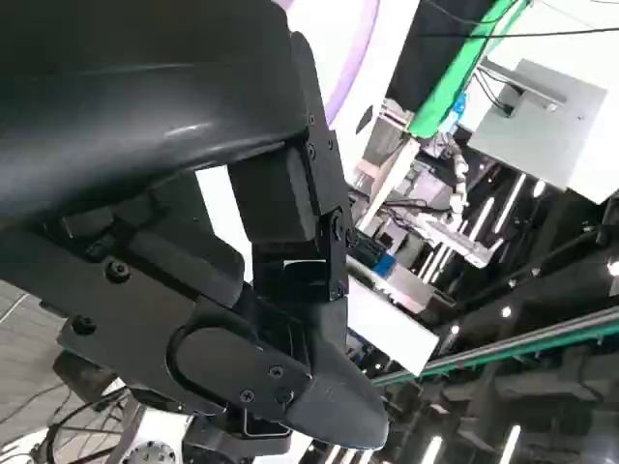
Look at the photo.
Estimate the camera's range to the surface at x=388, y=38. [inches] 20.8 in from the camera.
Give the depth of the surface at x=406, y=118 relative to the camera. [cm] Depth: 101.4 cm.
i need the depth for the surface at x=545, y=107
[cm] Roughly 136.1 cm.
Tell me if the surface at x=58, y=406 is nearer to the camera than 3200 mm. Yep.
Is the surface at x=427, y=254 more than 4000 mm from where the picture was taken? Yep.
